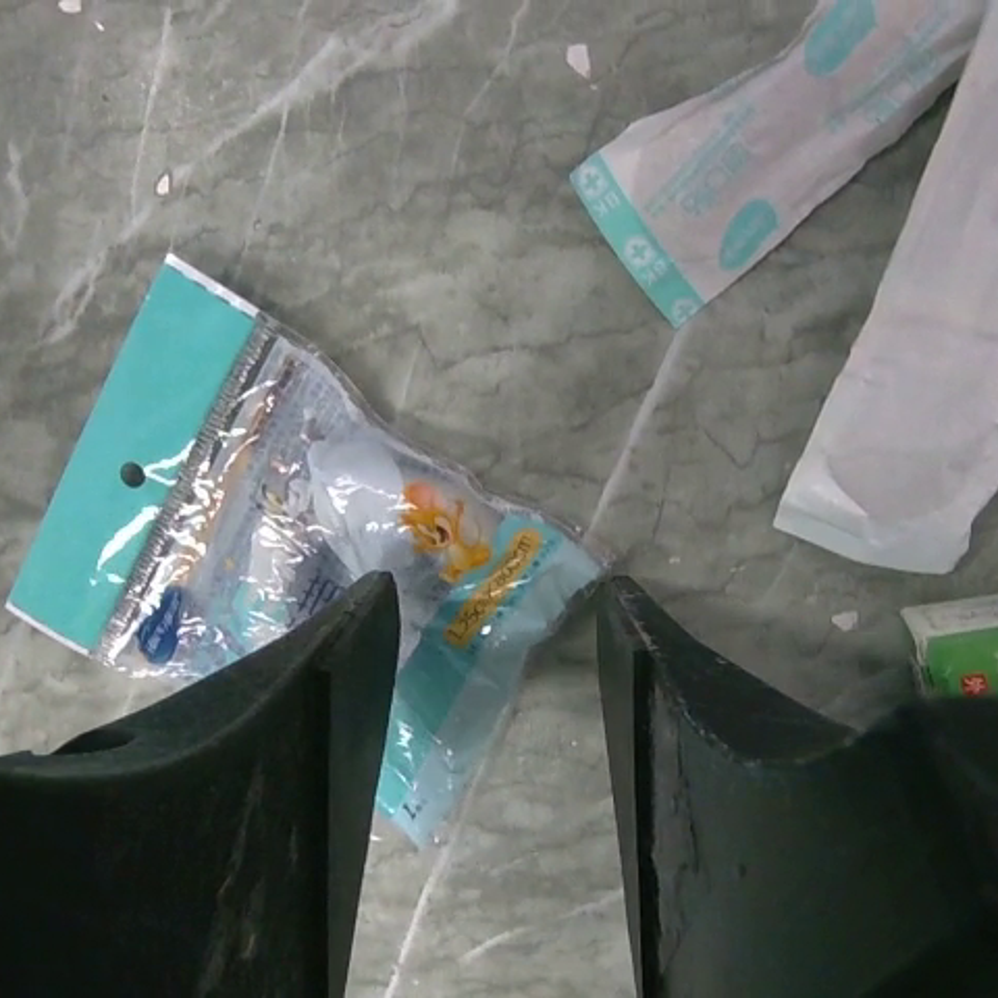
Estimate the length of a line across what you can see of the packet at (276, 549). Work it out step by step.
Real size ≈ 9.4 cm
Edges: (83, 428), (510, 695)
Apparent size = sqrt((510 - 83)^2 + (695 - 428)^2) = 504 px
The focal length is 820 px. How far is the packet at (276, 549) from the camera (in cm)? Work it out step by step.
Distance from the camera = focal length * real size / apparent size = 820 * 9.4 / 504 = 15.3 cm
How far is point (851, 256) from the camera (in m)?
0.135
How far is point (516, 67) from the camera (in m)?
0.137
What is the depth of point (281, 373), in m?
0.148
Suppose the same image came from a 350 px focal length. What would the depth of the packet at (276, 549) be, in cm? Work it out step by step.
Distance from the camera = focal length * real size / apparent size = 350 * 9.4 / 504 = 6.5 cm
